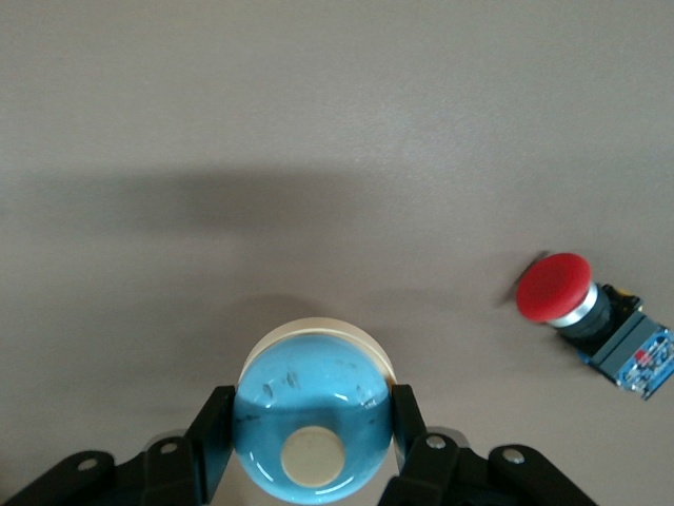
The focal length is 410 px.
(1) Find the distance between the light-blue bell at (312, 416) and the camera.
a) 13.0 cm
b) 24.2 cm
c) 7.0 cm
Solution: a
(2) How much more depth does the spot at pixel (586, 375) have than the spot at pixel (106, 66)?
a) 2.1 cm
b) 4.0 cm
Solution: b
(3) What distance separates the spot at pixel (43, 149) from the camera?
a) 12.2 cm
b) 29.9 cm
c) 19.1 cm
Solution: c
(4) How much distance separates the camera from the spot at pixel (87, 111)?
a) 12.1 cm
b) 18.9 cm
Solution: b
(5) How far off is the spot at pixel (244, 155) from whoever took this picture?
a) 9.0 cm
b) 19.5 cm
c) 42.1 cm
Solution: b
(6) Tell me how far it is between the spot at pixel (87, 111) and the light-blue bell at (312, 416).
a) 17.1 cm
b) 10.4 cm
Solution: a
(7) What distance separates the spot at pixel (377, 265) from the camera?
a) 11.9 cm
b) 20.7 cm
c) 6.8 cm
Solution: b
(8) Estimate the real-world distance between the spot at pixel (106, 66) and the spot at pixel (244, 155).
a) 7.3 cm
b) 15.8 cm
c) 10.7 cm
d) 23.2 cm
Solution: a
